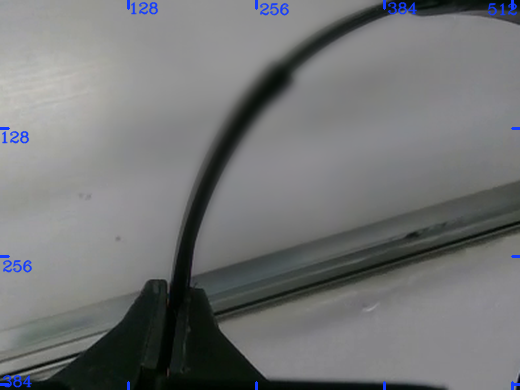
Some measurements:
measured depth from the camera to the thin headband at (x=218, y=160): 12.1 cm
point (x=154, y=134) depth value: 37.6 cm
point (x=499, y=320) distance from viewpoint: 47.8 cm
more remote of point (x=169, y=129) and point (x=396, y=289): point (x=396, y=289)
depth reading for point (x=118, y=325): 10.4 cm
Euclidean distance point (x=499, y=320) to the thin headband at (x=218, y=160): 43.7 cm
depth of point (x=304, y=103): 40.4 cm
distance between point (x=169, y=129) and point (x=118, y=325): 28.7 cm
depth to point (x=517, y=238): 47.2 cm
